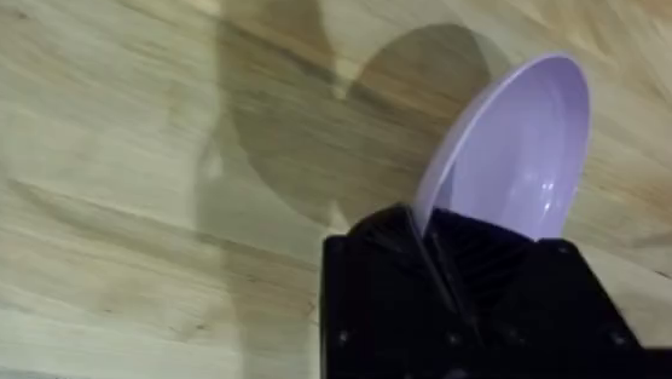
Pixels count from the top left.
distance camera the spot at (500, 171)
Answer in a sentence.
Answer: The depth of the spot at (500, 171) is 0.240m.
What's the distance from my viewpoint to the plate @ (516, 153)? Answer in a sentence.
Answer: The range from the camera to the plate @ (516, 153) is 0.242m.
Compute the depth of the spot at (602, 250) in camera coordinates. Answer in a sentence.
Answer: Measured from the camera, the spot at (602, 250) is 0.432m away.
